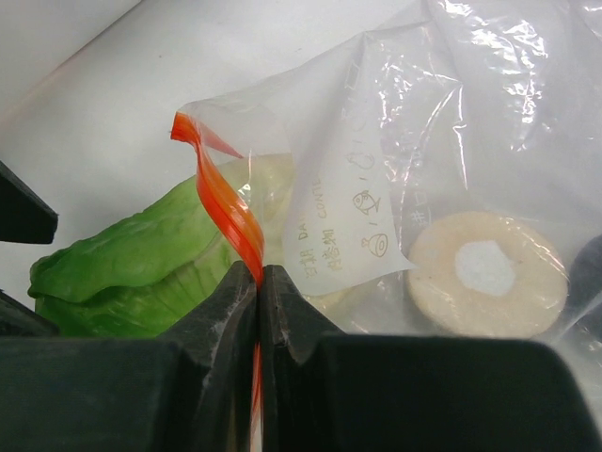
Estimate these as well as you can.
[request] Please compare pixel column 578, row 276 and pixel column 505, row 46 and say which is nearer to the camera.
[reply] Pixel column 578, row 276
[request] Please compare pixel column 77, row 313 and pixel column 504, row 169 and say which is nearer to the camera.
[reply] Pixel column 77, row 313
[request] Please compare pixel column 469, row 82 and pixel column 163, row 241 and say which is nearer to the camera.
[reply] Pixel column 163, row 241
[request] what depth is the bag located at column 481, row 113 at
Use centimeters. No need to be exact.
[reply] 31 cm
[request] Can you measure pixel column 469, row 82 to pixel column 578, row 276 (centimeters)? No need to be exact.
[reply] 15 cm
[request] From pixel column 163, row 241, how far is the bag located at column 481, row 113 (centimeters)? No need to be exact.
[reply] 25 cm
